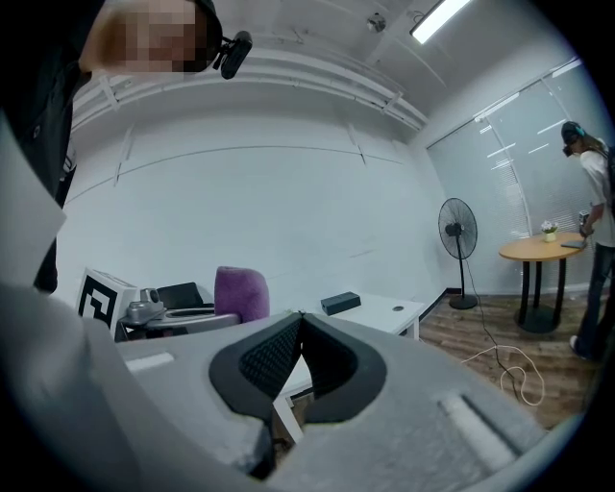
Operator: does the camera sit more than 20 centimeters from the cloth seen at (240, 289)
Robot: no
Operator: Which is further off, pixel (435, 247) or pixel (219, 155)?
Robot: pixel (435, 247)
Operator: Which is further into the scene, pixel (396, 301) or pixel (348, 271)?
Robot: pixel (348, 271)
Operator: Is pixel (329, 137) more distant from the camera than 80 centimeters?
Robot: yes
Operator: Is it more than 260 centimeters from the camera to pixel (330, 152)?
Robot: no
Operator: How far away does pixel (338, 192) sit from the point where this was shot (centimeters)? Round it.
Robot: 124
